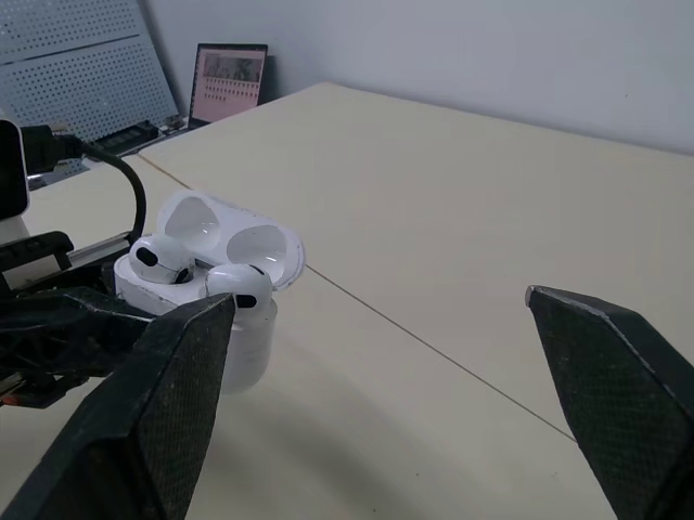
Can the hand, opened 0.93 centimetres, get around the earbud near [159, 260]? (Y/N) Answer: N
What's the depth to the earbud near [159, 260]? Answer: approximately 13.4 centimetres
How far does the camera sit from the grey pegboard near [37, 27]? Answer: approximately 105.6 centimetres
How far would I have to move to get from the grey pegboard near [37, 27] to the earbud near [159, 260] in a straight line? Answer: approximately 131.8 centimetres
